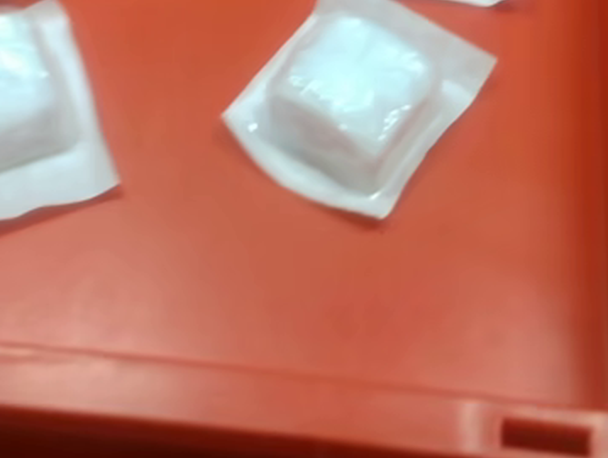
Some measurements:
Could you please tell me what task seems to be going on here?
It looks like small white packets are being picked from or placed into a container.
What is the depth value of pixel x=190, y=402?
about 25.5 cm
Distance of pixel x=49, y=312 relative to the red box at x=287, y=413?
about 12.4 cm
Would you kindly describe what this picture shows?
A slightly blurry close-up shows white, square-edged packets with raised centres lying on a smooth red surface with a raised rim.
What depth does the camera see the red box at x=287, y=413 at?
about 25.3 cm
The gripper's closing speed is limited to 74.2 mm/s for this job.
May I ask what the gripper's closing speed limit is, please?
74.2 mm/s
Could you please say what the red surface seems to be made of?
Smooth plastic
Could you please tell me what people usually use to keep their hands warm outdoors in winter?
Gloves or mittens
